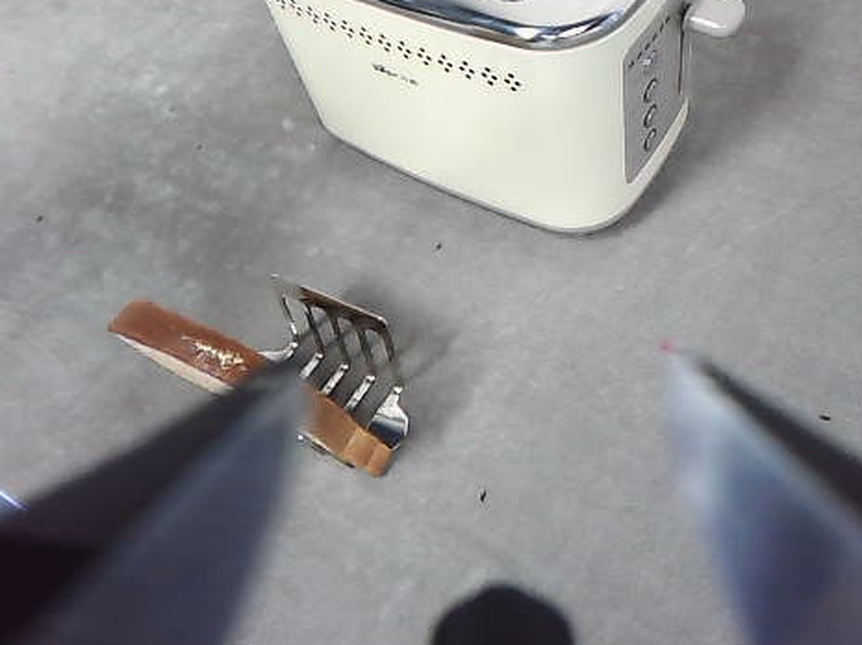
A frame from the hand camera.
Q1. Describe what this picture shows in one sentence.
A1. A robot's gripper is held over a grey surface with a cream toaster and a slice of bread resting in a metal rack.

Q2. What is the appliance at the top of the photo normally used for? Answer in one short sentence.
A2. It is used for browning slices of bread with heat.

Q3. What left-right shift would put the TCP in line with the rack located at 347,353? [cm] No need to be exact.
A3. 8 cm left

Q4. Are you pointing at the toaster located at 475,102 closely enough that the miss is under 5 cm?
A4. yes

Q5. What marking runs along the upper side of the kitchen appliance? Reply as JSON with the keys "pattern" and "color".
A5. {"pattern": "row of small dot clusters", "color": "dark"}

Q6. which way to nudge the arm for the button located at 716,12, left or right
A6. right

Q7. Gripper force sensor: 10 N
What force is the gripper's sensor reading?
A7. 10 N

